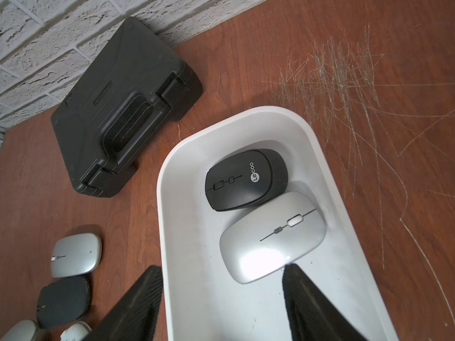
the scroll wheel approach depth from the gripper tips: 8.3 cm
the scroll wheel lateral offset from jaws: 6.6 cm right
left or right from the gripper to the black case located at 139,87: Left
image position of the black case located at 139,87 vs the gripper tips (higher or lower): Higher
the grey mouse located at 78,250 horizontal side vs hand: Left
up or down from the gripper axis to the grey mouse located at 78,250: Down
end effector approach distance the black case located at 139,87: 22.1 cm
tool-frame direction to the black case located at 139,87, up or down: Up
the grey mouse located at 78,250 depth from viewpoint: 29.9 cm
